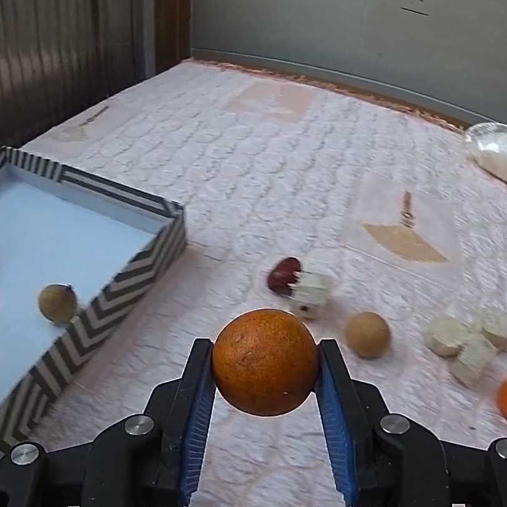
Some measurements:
In 'the red date is ___ the camera than the orange at pixel 265,361', which phrase, farther from or closer to, would make the sentence right? Answer: farther from
At a constant speed, which of the red date or the orange at pixel 265,361 would the camera reach sooner if heading straight for it? Answer: the orange
